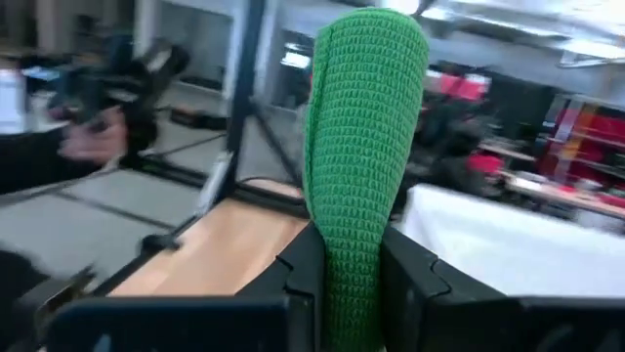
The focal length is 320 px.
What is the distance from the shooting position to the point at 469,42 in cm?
405.1

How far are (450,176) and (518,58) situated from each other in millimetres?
4481

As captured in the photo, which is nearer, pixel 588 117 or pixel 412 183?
pixel 412 183

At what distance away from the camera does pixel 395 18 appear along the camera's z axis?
8.9 cm

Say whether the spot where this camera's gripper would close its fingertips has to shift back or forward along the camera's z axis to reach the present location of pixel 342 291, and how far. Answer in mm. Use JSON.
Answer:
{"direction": "back", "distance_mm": 23}

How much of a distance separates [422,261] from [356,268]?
20 millimetres

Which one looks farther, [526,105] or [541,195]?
[526,105]

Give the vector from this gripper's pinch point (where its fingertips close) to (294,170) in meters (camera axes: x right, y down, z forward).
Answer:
(-0.054, -0.035, 0.606)

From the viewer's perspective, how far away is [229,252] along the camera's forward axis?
53.3cm

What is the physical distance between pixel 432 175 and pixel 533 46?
4572mm

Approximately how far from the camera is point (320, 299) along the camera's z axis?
7.5 centimetres

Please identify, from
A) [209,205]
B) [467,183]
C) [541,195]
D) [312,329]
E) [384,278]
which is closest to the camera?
[312,329]

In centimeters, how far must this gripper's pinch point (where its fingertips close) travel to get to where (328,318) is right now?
3.1

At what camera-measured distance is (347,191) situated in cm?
8.7

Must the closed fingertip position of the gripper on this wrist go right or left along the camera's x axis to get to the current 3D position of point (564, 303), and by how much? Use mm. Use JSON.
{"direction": "right", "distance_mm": 17}

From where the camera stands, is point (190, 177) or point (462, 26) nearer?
point (190, 177)

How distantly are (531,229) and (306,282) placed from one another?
1.265ft

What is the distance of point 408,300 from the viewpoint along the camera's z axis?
68 mm

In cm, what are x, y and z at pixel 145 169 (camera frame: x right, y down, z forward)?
(-40.7, -2.0, 75.9)

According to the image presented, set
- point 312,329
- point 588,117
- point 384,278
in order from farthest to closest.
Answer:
point 588,117
point 384,278
point 312,329

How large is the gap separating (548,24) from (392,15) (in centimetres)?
500.2

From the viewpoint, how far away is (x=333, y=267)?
8.7 centimetres

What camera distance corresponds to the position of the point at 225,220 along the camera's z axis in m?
0.632

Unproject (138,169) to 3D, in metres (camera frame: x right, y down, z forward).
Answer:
(-0.424, -0.020, 0.758)

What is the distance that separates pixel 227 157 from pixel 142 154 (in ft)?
0.788

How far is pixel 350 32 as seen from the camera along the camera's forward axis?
90 millimetres

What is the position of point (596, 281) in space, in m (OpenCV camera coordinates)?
(0.318, 0.116, 0.353)
